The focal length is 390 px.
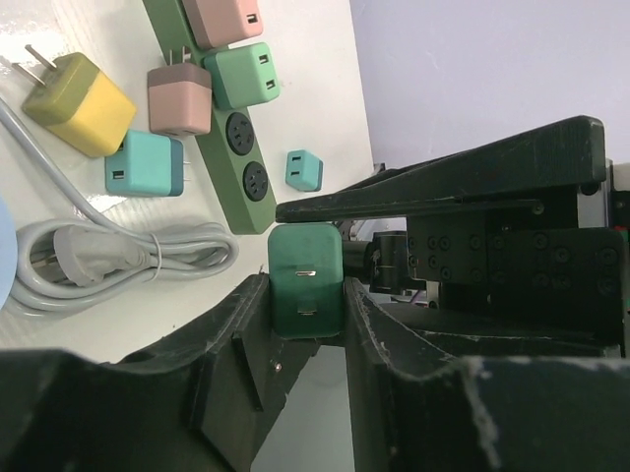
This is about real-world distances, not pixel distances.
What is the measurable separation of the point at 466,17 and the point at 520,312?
604 millimetres

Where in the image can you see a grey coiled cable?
(128, 261)

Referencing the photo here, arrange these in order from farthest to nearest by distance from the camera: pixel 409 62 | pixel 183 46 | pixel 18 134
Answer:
pixel 409 62
pixel 183 46
pixel 18 134

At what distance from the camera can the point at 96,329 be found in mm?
247

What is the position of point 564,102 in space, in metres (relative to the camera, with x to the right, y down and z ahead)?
(0.390, -0.218, 0.606)

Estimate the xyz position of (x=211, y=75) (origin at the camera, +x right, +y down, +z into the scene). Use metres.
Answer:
(-0.081, -0.123, 0.286)

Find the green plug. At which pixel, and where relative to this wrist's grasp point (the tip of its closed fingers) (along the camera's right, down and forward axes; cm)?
[305,258], offset (0.0, -1.0, -1.7)

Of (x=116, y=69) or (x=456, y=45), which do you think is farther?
(x=456, y=45)

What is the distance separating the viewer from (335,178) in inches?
22.76

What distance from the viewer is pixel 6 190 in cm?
20.1

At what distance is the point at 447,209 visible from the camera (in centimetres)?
14.8

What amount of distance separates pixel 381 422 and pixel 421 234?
150mm

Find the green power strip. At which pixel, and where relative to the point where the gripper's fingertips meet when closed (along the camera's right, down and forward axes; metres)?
[212,118], offset (-0.080, -0.112, 0.154)

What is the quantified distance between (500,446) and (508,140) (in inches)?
5.11

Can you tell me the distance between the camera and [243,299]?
11.2 cm

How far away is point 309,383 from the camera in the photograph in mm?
506

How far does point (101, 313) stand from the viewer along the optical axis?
0.819 ft

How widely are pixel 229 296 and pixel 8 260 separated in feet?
0.440

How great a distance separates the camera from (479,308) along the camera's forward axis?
0.172 meters

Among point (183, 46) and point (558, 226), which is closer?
point (558, 226)
